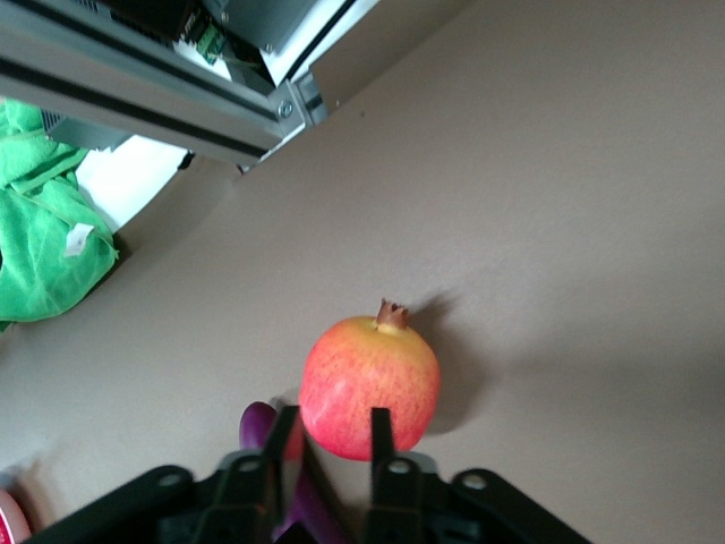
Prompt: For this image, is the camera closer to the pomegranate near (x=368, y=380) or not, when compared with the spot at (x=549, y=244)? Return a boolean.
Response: True

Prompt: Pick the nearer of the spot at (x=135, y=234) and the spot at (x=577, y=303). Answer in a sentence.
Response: Looking at the spot at (x=135, y=234) and the spot at (x=577, y=303), the camera sits closer to the spot at (x=577, y=303).

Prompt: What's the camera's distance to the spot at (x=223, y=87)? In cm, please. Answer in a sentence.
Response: The spot at (x=223, y=87) is at a depth of 27.8 cm.

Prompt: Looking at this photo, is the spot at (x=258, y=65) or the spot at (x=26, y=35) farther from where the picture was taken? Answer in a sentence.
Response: Comparing the spot at (x=258, y=65) with the spot at (x=26, y=35), the object at greater depth is the spot at (x=258, y=65).

